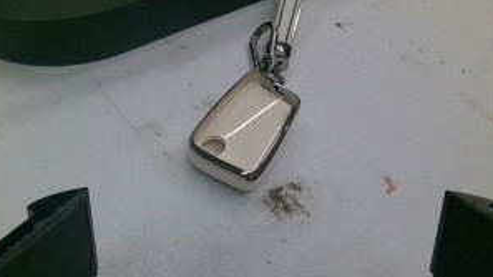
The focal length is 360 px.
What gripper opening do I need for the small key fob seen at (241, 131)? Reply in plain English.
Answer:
Roughly 1.5 inches.
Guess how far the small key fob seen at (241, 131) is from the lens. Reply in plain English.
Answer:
It's roughly 7.2 inches from the lens.
